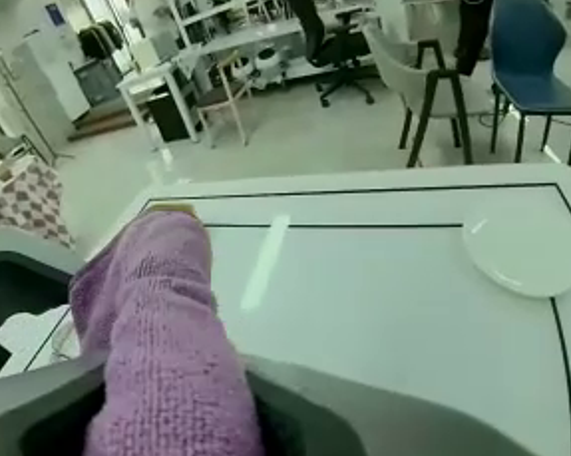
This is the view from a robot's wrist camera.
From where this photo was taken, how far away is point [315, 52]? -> around 2.77 metres
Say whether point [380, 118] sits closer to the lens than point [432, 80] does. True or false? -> false
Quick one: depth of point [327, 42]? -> around 2.79 metres
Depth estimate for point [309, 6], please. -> around 2.55 metres
